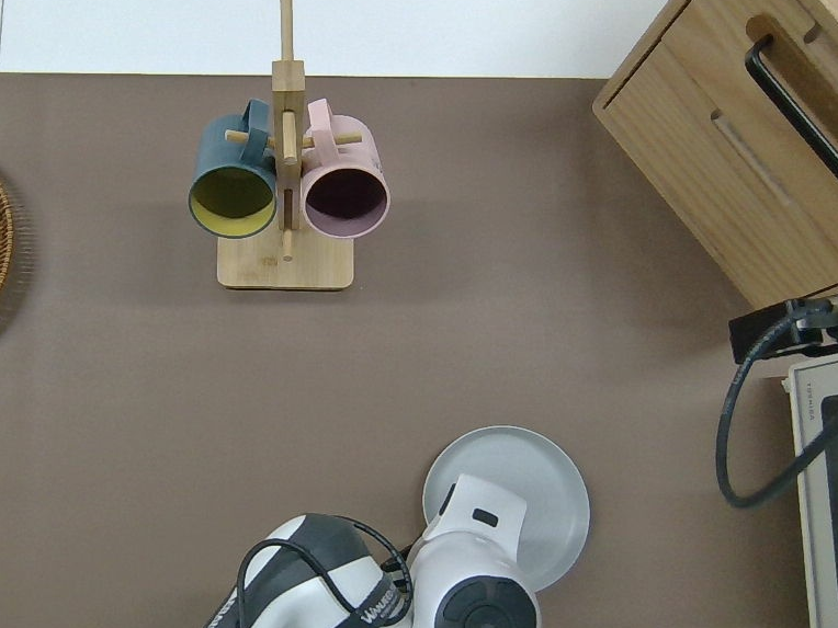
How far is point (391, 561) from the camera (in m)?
0.767
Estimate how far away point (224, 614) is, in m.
0.509
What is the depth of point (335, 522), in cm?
56.8
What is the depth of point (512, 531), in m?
0.638
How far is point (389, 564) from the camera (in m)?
0.761
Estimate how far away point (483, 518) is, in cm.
63.8
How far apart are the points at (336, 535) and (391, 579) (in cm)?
23.5
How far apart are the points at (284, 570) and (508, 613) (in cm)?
15.1
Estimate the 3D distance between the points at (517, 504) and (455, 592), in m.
0.172
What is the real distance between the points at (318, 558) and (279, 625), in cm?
5.3
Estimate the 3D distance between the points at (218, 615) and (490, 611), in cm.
18.6
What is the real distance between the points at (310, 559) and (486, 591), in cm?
12.1
